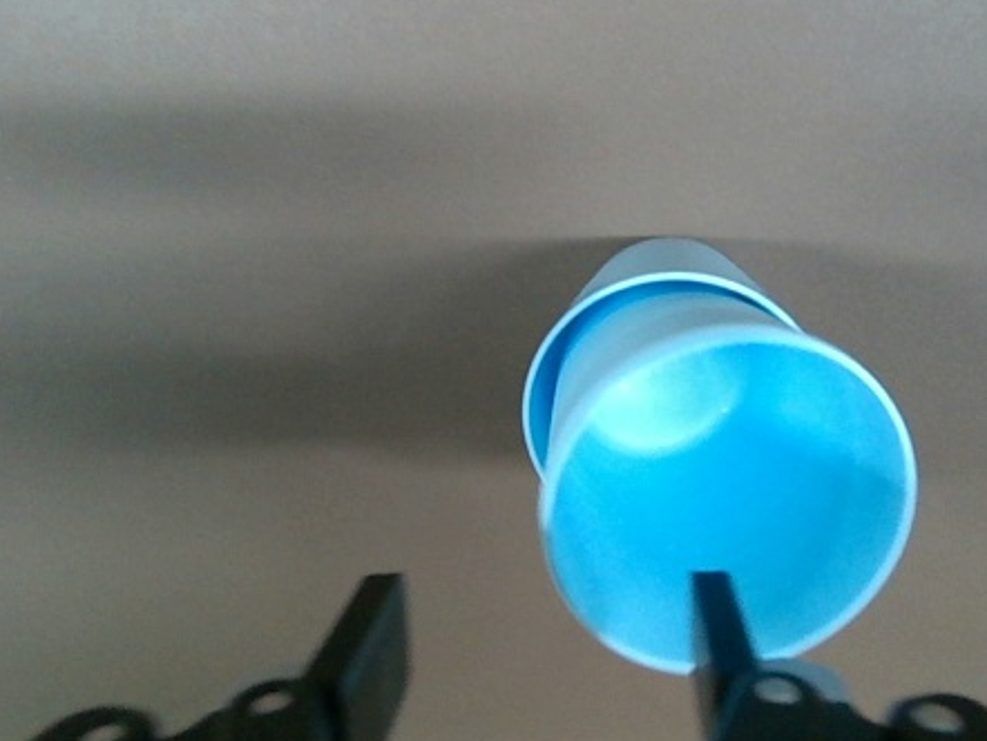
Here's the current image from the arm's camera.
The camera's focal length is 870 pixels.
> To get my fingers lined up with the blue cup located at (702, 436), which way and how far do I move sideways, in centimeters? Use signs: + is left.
-4.2
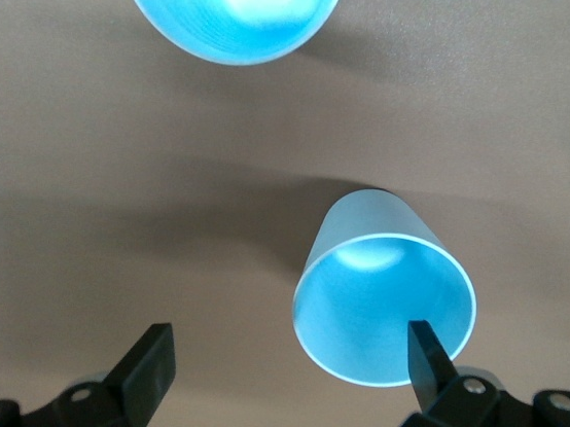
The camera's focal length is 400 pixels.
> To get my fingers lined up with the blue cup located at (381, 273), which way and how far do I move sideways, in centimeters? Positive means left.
-5.0
